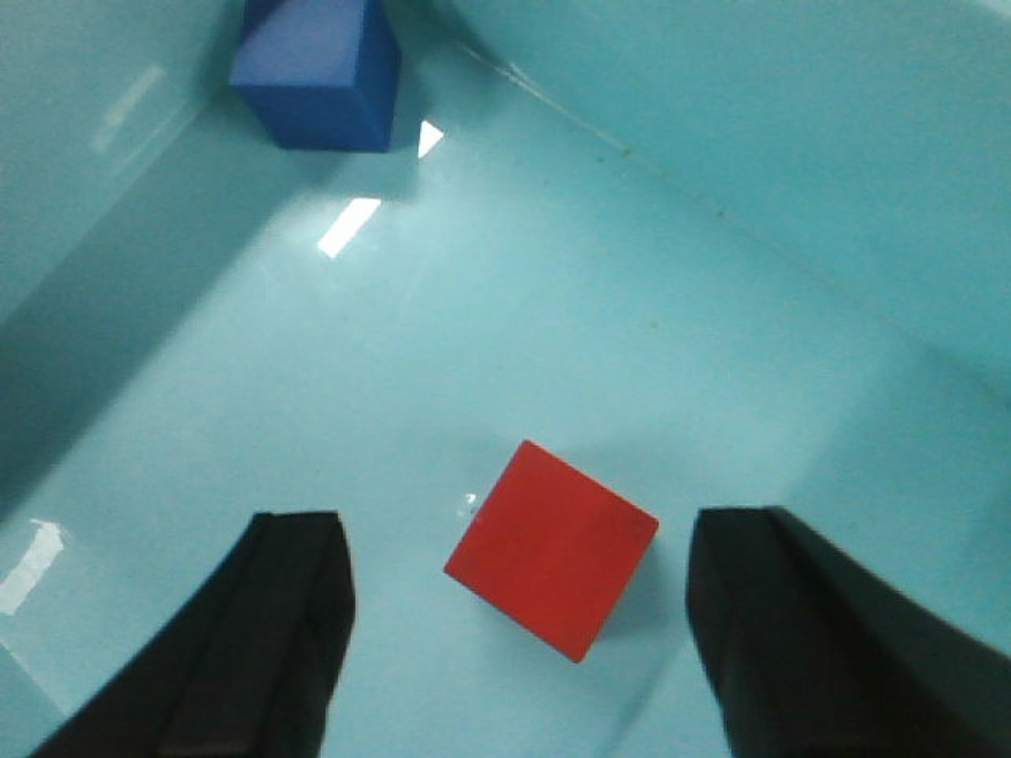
* **the red cube near (552, 547) width (real):** 3.5 cm
* **the blue cube near (318, 71) range from camera:** 21.5 cm
